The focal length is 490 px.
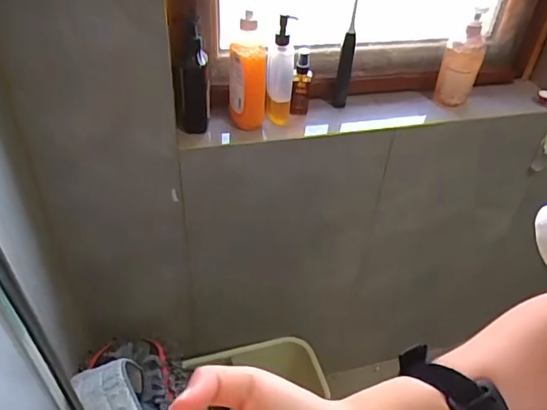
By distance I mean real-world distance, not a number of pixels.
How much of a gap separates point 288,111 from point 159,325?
0.70 meters

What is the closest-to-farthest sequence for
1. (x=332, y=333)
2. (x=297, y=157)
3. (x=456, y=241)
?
(x=297, y=157) → (x=456, y=241) → (x=332, y=333)

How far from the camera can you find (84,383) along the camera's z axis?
2.639 ft

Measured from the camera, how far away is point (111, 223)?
106.4 cm

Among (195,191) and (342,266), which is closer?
(195,191)

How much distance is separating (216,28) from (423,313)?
1026 mm

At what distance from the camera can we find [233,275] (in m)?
1.35

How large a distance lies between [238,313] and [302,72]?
0.74 meters

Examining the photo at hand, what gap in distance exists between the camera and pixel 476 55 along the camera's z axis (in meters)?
1.05

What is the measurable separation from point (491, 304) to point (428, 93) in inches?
28.01

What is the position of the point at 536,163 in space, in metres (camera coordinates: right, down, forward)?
(0.654, -0.103, 1.210)

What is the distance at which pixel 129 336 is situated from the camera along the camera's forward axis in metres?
1.29

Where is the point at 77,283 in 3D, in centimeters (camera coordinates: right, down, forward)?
(-44.6, 17.9, 112.2)

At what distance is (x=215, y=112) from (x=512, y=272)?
990mm

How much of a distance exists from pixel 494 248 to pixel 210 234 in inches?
31.39

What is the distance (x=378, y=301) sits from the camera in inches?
57.33

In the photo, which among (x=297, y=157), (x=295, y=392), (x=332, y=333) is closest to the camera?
(x=295, y=392)

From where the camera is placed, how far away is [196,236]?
4.020 feet

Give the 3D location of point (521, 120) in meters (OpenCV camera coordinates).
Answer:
(0.559, -0.191, 1.102)

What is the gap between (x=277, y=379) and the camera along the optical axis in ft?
0.90

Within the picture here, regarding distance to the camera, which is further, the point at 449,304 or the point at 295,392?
the point at 449,304

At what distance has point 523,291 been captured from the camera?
1453 mm

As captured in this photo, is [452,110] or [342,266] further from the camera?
[342,266]
